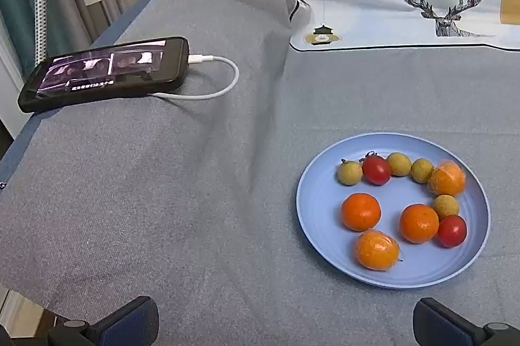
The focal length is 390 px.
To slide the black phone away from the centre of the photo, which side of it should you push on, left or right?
right
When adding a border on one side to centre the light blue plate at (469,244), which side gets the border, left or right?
right
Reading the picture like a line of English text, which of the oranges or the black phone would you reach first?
the black phone
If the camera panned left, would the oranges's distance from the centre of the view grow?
yes
